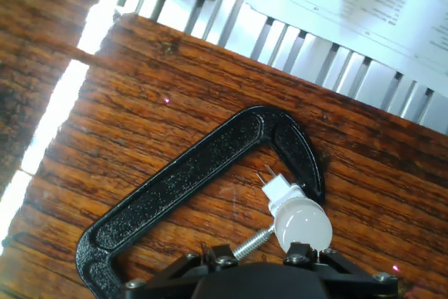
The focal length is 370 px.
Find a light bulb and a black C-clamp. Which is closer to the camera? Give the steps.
Light bulb: at (303, 225), depth ≈ 32.4 cm
Black C-clamp: at (260, 125), depth ≈ 41.0 cm
Compare the depths: 32.4 < 41.0
Answer: light bulb
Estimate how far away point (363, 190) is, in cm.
42.8
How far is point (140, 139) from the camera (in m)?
0.421
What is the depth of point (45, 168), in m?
0.421
